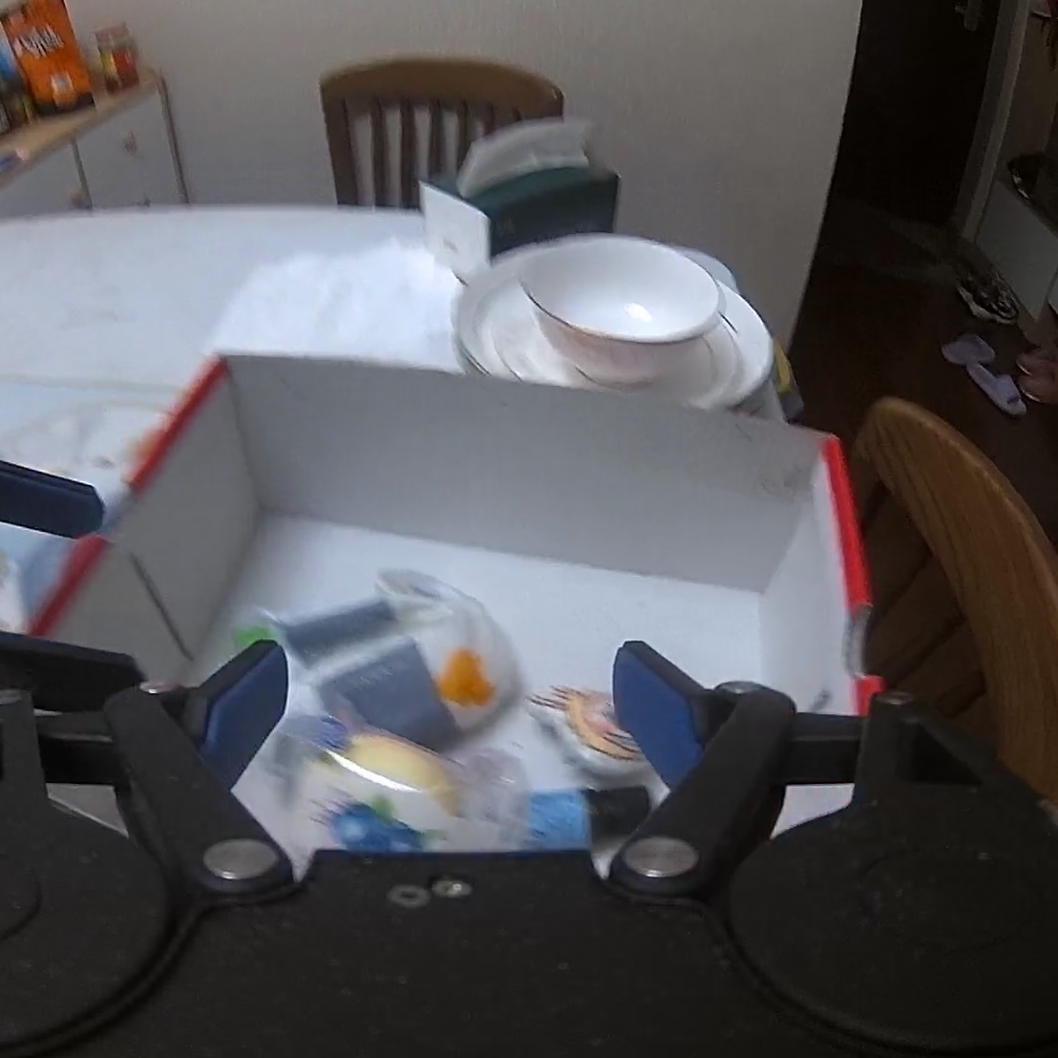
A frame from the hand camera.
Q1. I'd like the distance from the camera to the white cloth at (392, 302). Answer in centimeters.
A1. 53.9cm

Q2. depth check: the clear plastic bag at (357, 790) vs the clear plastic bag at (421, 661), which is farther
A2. the clear plastic bag at (421, 661)

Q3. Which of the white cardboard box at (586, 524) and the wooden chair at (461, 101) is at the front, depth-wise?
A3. the white cardboard box

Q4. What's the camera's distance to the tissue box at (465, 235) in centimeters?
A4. 52.6cm

